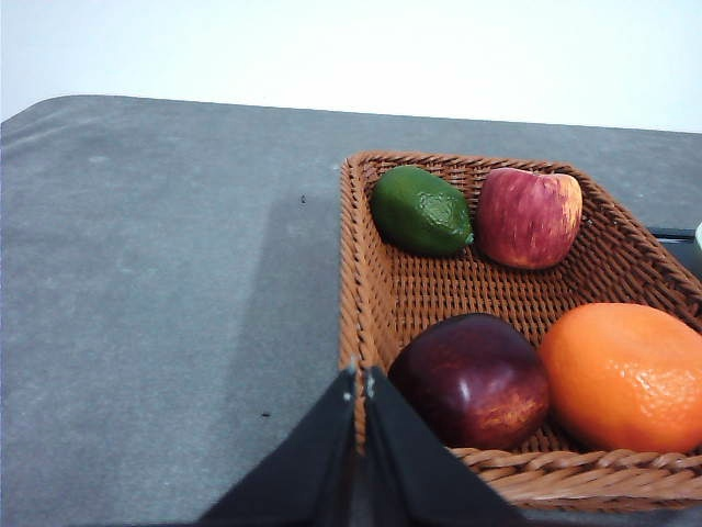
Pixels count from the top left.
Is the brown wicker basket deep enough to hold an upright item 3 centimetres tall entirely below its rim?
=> Yes
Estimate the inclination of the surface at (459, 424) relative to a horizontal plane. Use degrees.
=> 63
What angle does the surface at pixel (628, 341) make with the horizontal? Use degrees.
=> 11
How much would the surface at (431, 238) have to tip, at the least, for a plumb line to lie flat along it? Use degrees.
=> 0
